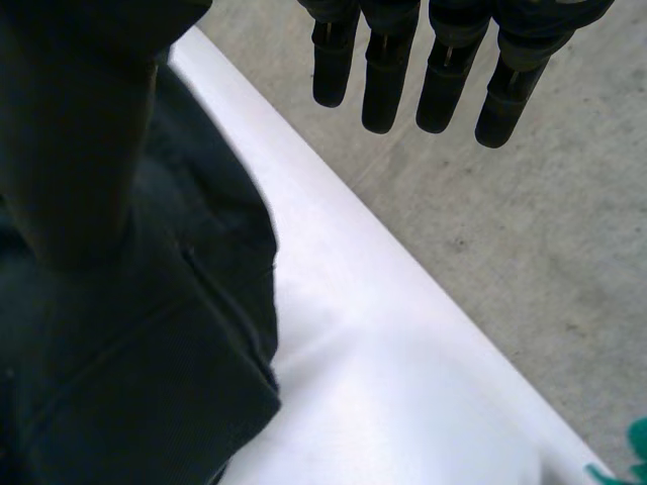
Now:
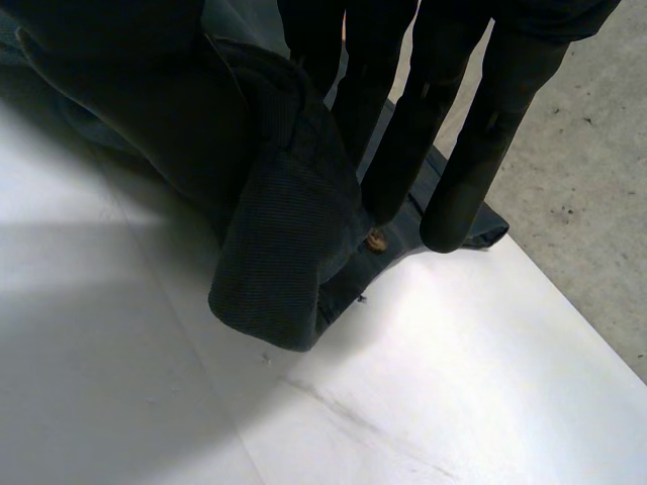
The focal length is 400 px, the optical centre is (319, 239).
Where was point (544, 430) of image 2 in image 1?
[398, 425]
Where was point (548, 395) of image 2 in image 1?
[410, 400]
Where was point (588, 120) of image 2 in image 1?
[469, 171]
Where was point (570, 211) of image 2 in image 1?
[461, 242]
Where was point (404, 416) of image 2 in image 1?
[289, 429]
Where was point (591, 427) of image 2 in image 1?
[444, 418]
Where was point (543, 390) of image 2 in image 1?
[407, 397]
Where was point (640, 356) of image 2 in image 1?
[517, 353]
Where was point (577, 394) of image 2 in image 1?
[440, 395]
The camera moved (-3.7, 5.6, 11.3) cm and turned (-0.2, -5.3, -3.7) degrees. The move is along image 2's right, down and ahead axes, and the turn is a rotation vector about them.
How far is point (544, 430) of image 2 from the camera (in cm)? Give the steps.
Same point in image 1: (398, 425)
Lens distortion: small
Corrected for the turn = (398, 425) rotated by (0.2, 5.3, 3.7) degrees = (425, 433)
Disparity in x = 425 - 544 = -119 px
Pixels from centre = 425 - 319 = 106 px
Depth = (focal length · move right - pixels from centre · move ahead) / disparity = (400 · (-3.7) - 106 · 11.3) / (-119) = (-1480 - 1197.8) / (-119) = -2677.8 / (-119) = 22.5 cm
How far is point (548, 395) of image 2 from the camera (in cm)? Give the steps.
Same point in image 1: (410, 400)
Lens distortion: small
Corrected for the turn = (410, 400) rotated by (0.2, 5.3, 3.7) degrees = (439, 409)
Disparity in x = 439 - 548 = -109 px
Pixels from centre = 439 - 319 = 120 px
Depth = (focal length · move right - pixels from centre · move ahead) / disparity = (400 · (-3.7) - 120 · 11.3) / (-109) = (-1480 - 1356) / (-109) = -2836 / (-109) = 26.0 cm
